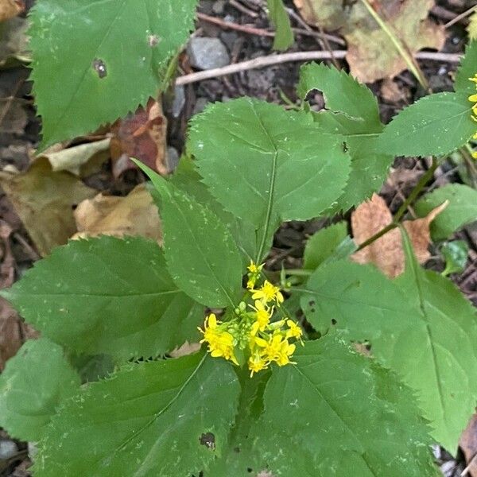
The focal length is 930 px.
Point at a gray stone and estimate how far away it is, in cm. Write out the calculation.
Position in the image: (207, 53)
Opposite edges: (187, 48), (230, 59)
Apparent span = sqrt((230 - 187)^2 + (59 - 48)^2) = 44 px
Real span ≈ 2.6 cm
Depth = focal length * real span / apparent span = 930 * 2.6 / 44 = 55.0 cm
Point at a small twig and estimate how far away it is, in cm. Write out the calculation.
Position in the image: (292, 57)
Opposite edges: (176, 81), (459, 55)
Apparent span = sqrt((459 - 176)^2 + (81 - 55)^2) = 284 px
Real span ≈ 16.8 cm
Depth = focal length * real span / apparent span = 930 * 16.8 / 284 = 55.0 cm
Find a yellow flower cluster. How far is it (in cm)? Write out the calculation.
Position in the image: (254, 328)
Opposite edges: (232, 362), (279, 288)
Apparent span = sqrt((279 - 232)^2 + (362 - 288)^2) = 88 px
Real span ≈ 3.3 cm
Depth = focal length * real span / apparent span = 930 * 3.3 / 88 = 34.9 cm
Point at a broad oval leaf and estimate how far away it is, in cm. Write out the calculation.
Position in the image: (268, 163)
Opposite edges: (190, 128), (338, 196)
Apparent span = sqrt((338 - 190)^2 + (196 - 128)^2) = 163 px
Real span ≈ 6.7 cm
Depth = focal length * real span / apparent span = 930 * 6.7 / 163 = 38.2 cm
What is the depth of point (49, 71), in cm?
37.5
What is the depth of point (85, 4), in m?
0.38
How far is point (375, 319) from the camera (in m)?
0.40
